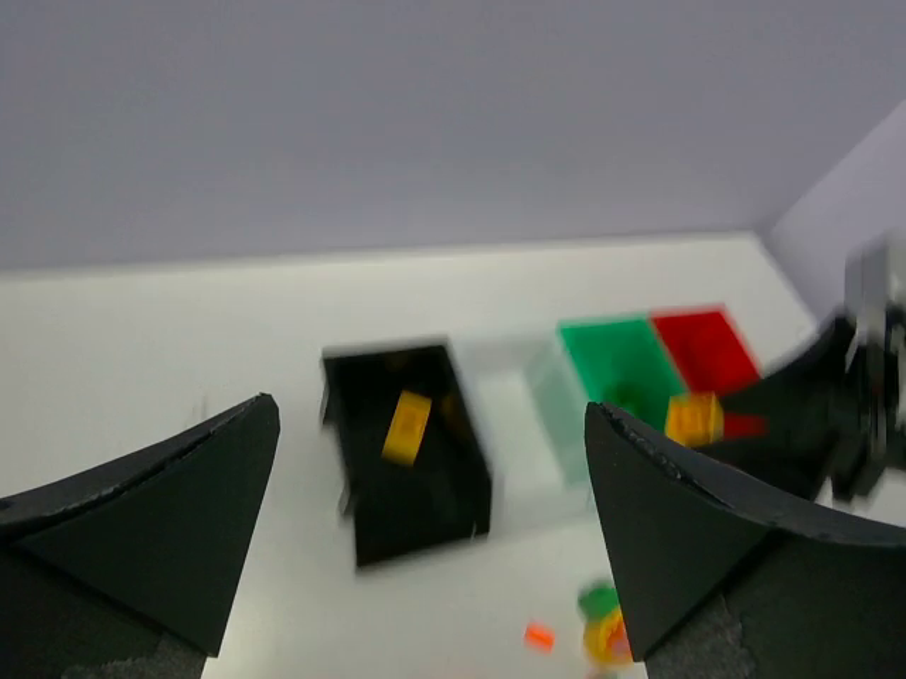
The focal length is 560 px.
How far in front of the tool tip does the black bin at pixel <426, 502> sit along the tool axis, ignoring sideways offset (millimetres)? approximately 127 mm
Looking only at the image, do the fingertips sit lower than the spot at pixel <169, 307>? yes
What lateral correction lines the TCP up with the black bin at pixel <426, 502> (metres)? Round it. left: 0.02 m
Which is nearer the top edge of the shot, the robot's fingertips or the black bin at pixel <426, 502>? the robot's fingertips
